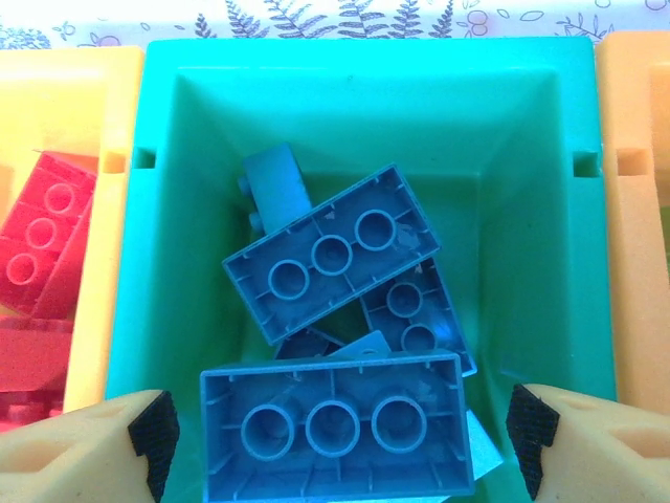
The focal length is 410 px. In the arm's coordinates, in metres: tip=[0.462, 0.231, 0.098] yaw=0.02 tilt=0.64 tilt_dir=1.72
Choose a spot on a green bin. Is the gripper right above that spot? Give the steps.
Green bin: pixel (355, 52)
Going straight down, the gripper lands at: (348, 396)
Gap right in the picture ≈ 0.005 m
Gap up in the picture ≈ 0.090 m
Picture right, in the arm's axes = (cos(yaw), sin(yaw)) = (cos(0.02), sin(0.02)) = (1.000, 0.020)
Picture up, in the arm's axes = (-sin(yaw), cos(yaw)) = (-0.020, 1.000)
Move = gap right × picture right + gap up × picture up = 0.005 × (1.000, 0.020) + 0.090 × (-0.020, 1.000) = (0.003, 0.090) m
New position = tip + move = (0.462, 0.231) + (0.003, 0.090) = (0.465, 0.321) m
Distance to move = √(0.003² + 0.090²) = 0.090 m
Lined up (within 0.02 m)? 0.090 ≥ 0.02, so no
